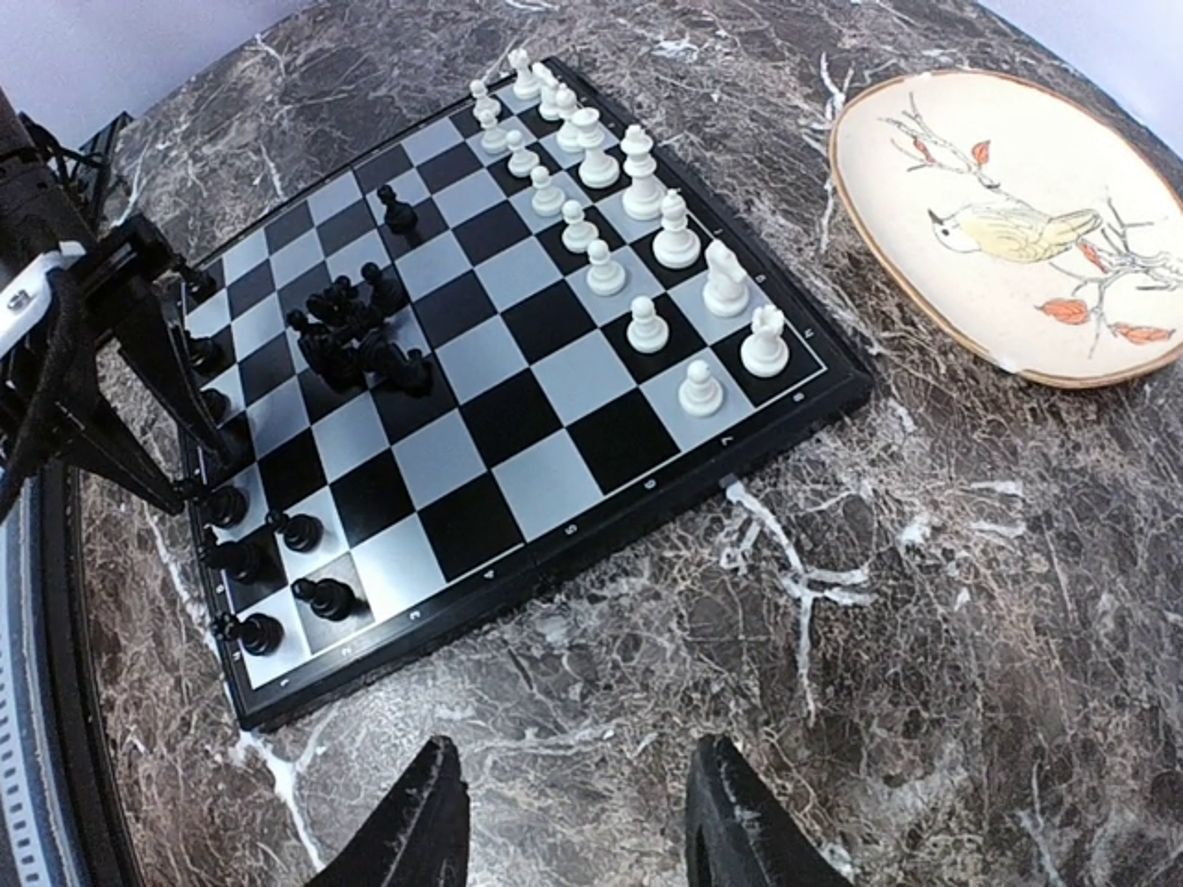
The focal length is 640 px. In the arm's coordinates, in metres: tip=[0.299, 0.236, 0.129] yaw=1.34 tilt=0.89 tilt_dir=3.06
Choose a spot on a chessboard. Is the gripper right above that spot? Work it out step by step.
Chessboard: pixel (457, 498)
Where the gripper would land: (643, 740)
Gap right in the image ≈ -0.065 m
Gap up in the image ≈ 0.088 m
Image right, in the arm's axes = (cos(yaw), sin(yaw)) = (cos(1.34), sin(1.34)) = (0.229, 0.973)
Image up, in the arm's axes = (-sin(yaw), cos(yaw)) = (-0.973, 0.229)
Move = gap right × image right + gap up × image up = -0.065 × (0.229, 0.973) + 0.088 × (-0.973, 0.229) = (-0.101, -0.043) m
Target = tip + move = (0.299, 0.236) + (-0.101, -0.043) = (0.198, 0.193) m
Distance to move = √((-0.101)² + (-0.043)²) = 0.110 m
Lined up (within 0.02 m)? 0.110 ≥ 0.02, so no
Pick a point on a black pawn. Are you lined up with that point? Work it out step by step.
Black pawn: pixel (302, 531)
Where the gripper would land: (643, 740)
Gap right in the image ≈ -0.130 m
Gap up in the image ≈ 0.076 m
Image right, in the arm's axes = (cos(yaw), sin(yaw)) = (cos(1.34), sin(1.34)) = (0.229, 0.973)
Image up, in the arm's axes = (-sin(yaw), cos(yaw)) = (-0.973, 0.229)
Move = gap right × image right + gap up × image up = -0.130 × (0.229, 0.973) + 0.076 × (-0.973, 0.229) = (-0.104, -0.109) m
Target = tip + move = (0.299, 0.236) + (-0.104, -0.109) = (0.195, 0.127) m
Distance to move = √((-0.104)² + (-0.109)²) = 0.151 m
Lined up (within 0.02 m)? 0.151 ≥ 0.02, so no
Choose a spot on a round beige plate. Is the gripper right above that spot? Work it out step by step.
Round beige plate: pixel (1017, 217)
Where the gripper would land: (643, 740)
Gap right in the image ≈ 0.195 m
Gap up in the image ≈ 0.206 m
Image right, in the arm's axes = (cos(yaw), sin(yaw)) = (cos(1.34), sin(1.34)) = (0.229, 0.973)
Image up, in the arm's axes = (-sin(yaw), cos(yaw)) = (-0.973, 0.229)
Move = gap right × image right + gap up × image up = 0.195 × (0.229, 0.973) + 0.206 × (-0.973, 0.229) = (-0.156, 0.237) m
Target = tip + move = (0.299, 0.236) + (-0.156, 0.237) = (0.143, 0.473) m
Distance to move = √((-0.156)² + 0.237²) = 0.284 m
Lined up (within 0.02 m)? 0.284 ≥ 0.02, so no
